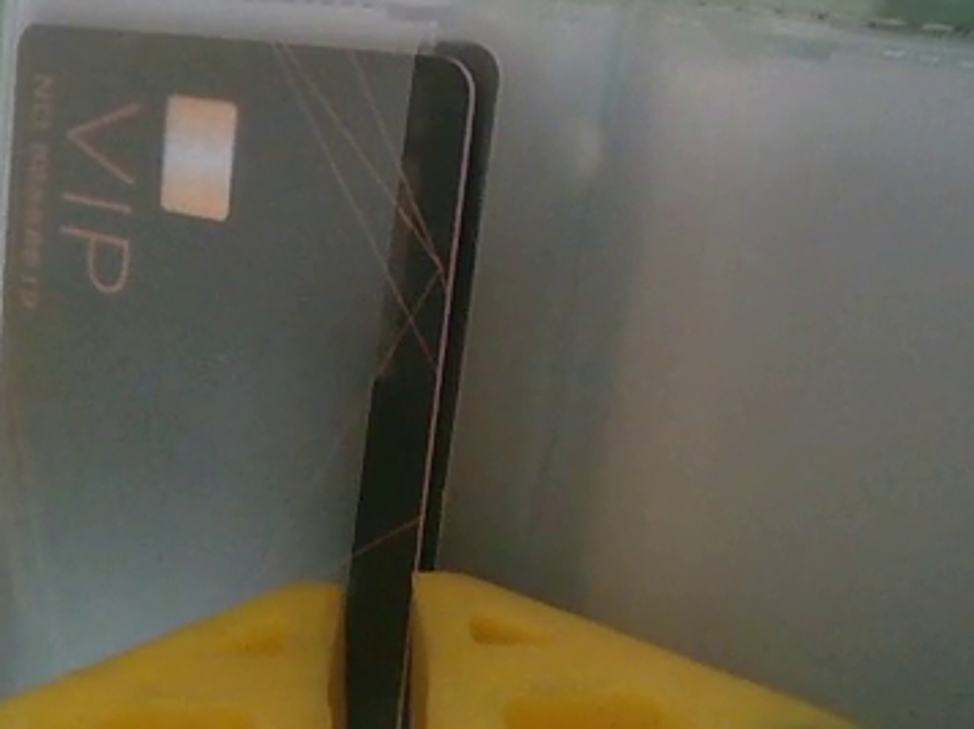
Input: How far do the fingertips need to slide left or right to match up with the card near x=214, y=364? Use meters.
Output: Left by 0.015 meters.
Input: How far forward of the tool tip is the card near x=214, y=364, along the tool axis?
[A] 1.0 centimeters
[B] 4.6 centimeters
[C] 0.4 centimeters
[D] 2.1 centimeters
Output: [D] 2.1 centimeters
